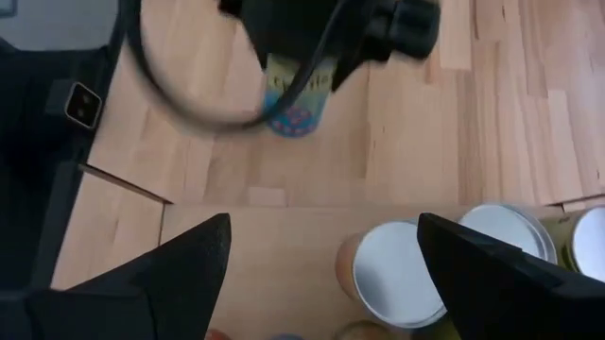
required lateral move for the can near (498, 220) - right
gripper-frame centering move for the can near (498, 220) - right: 13 centimetres, then down: 5 centimetres
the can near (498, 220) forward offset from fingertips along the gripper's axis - 10 centimetres
